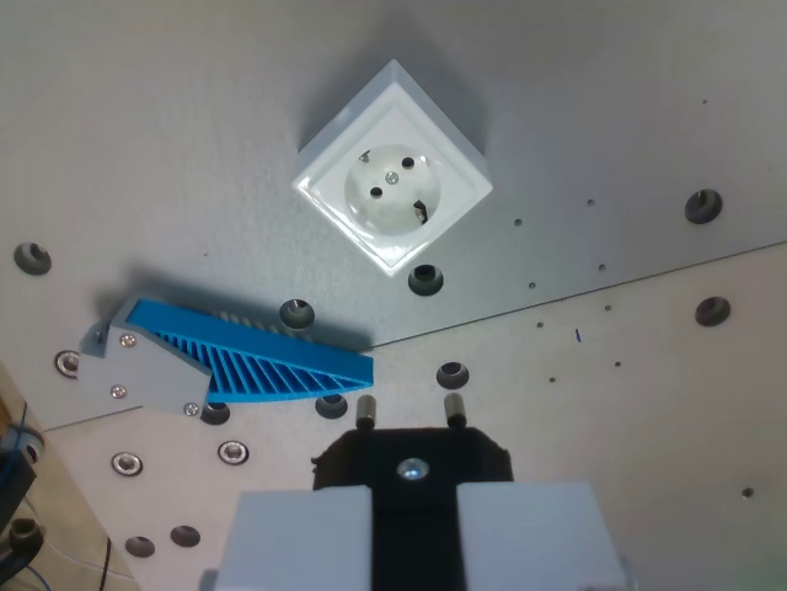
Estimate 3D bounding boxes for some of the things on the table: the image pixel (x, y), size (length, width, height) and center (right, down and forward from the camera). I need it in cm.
1. white power socket: [390, 170], [6.1, 6.0, 5.3], [0.0, -5.8, 32.3] cm

